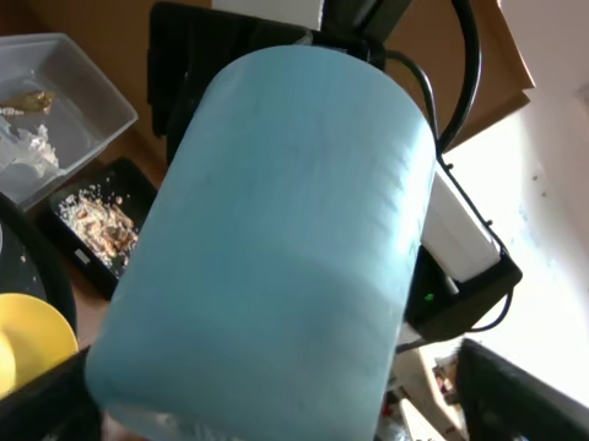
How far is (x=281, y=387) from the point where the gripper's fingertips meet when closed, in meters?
0.030

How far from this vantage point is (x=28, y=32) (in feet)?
2.557

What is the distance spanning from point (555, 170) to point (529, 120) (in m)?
0.440

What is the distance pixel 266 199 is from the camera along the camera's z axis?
77 millimetres

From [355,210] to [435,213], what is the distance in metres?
0.306

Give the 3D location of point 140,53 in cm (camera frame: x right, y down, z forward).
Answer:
(-33.4, -36.3, 85.1)

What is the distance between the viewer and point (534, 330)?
3370 mm

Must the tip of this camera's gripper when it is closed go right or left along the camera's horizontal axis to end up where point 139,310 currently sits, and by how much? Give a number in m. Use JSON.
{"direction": "left", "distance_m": 0.024}

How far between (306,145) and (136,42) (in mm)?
915

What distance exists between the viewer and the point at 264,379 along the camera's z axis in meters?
0.065

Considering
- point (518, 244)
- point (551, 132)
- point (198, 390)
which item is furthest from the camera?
point (518, 244)

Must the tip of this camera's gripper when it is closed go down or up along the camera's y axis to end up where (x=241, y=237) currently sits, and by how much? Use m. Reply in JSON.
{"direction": "up", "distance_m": 0.031}

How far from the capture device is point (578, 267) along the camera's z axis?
10.448 feet

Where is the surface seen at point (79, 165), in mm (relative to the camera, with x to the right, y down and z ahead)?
(-306, -78, 557)

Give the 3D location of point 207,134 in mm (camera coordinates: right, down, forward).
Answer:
(-19, -19, 85)

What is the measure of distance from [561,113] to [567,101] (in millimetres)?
87

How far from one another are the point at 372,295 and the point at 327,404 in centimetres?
2.2

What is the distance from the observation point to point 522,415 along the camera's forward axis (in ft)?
0.230

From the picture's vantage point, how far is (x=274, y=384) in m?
0.065

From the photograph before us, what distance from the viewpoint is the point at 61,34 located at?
692 millimetres

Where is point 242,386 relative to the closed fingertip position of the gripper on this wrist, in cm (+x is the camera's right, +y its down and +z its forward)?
(-0.5, -0.7, -3.2)

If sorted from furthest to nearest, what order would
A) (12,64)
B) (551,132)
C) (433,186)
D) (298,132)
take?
(551,132) → (12,64) → (433,186) → (298,132)

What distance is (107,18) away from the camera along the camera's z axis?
844mm

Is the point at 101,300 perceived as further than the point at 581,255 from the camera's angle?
No

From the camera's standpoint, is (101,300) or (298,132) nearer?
(298,132)

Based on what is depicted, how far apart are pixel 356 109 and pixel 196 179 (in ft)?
0.128

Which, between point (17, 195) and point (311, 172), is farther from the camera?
point (17, 195)
